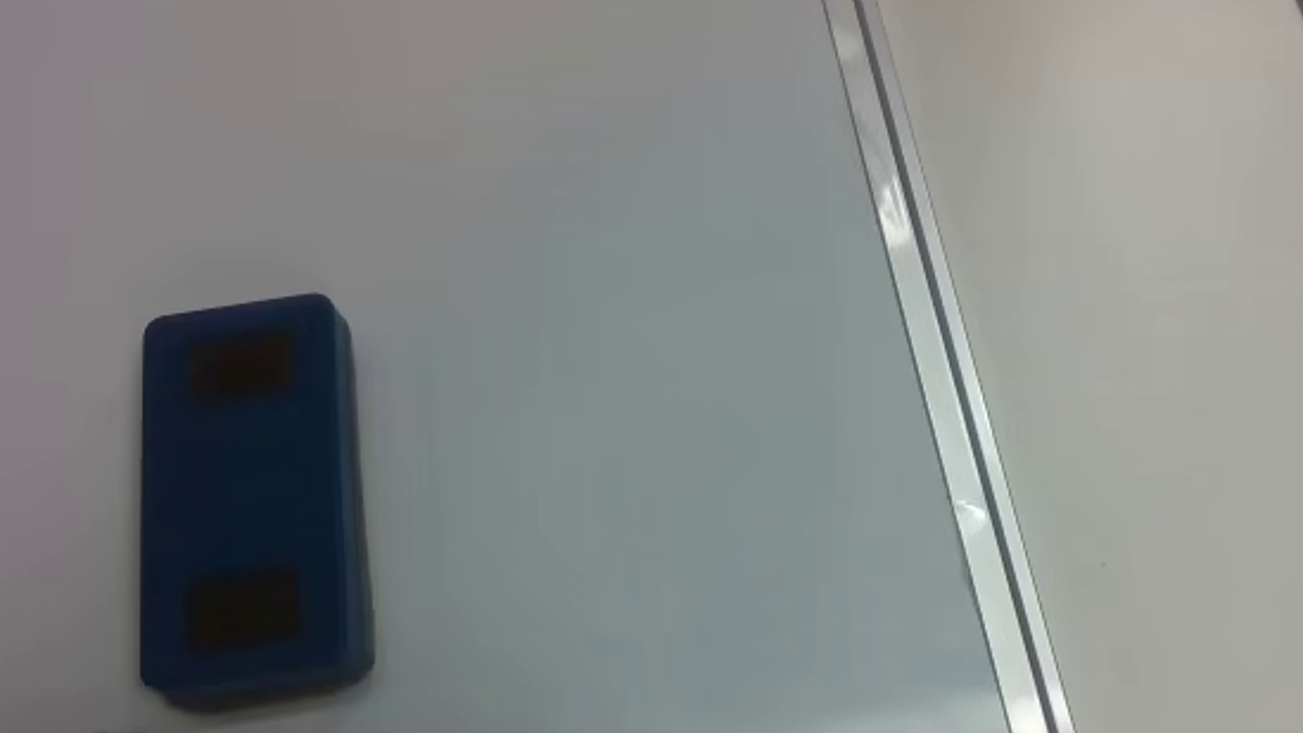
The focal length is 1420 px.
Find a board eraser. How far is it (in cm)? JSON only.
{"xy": [255, 549], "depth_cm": 39.0}
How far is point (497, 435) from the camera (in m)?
0.43
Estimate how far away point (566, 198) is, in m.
0.46
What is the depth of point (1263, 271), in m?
0.44
